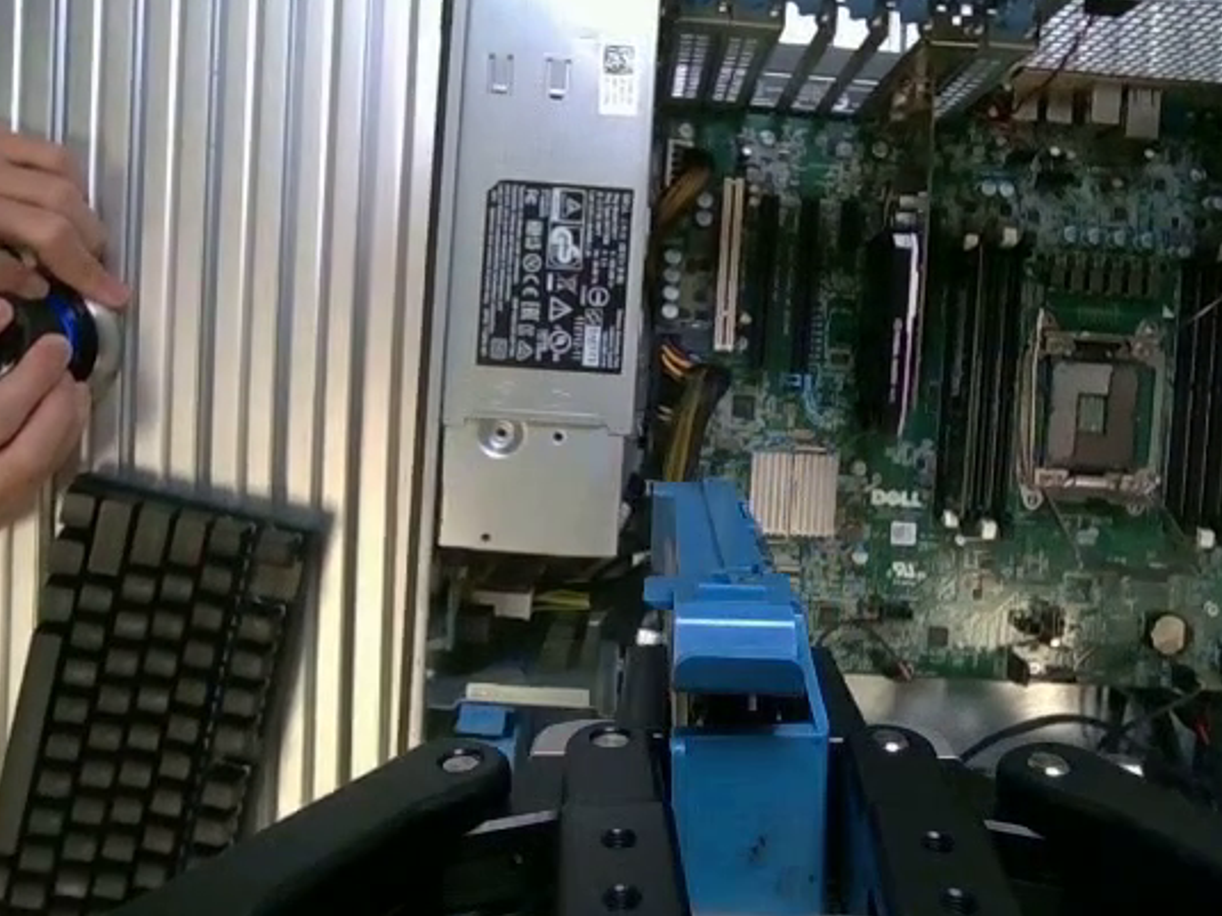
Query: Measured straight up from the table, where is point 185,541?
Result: 37 millimetres
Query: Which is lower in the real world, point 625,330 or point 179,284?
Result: Point 179,284
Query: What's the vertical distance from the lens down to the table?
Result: 483 millimetres
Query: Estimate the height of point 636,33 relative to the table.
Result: 169 millimetres
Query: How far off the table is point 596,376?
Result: 169 millimetres
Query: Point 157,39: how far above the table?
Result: 0 millimetres
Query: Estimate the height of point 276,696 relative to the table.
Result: 16 millimetres
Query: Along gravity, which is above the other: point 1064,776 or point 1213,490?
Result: Point 1064,776
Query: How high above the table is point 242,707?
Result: 38 millimetres
